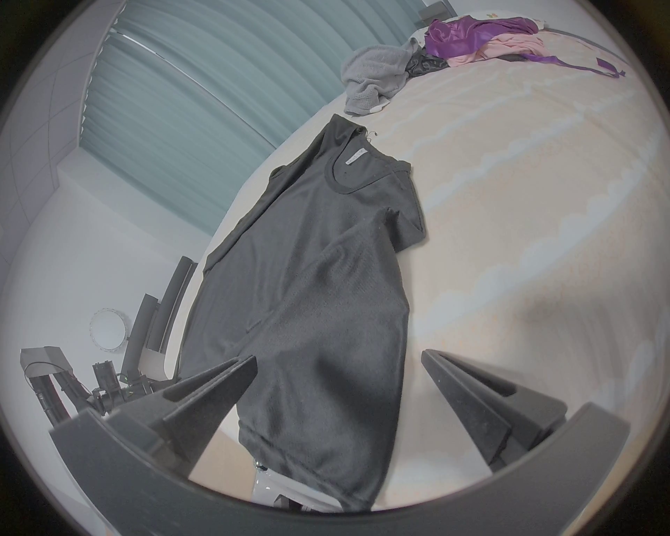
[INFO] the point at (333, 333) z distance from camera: 0.111 meters.
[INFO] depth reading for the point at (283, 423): 0.101 meters.
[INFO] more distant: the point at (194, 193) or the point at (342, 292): The point at (194, 193).
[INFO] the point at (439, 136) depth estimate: 0.140 meters.
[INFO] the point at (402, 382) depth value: 0.081 meters.
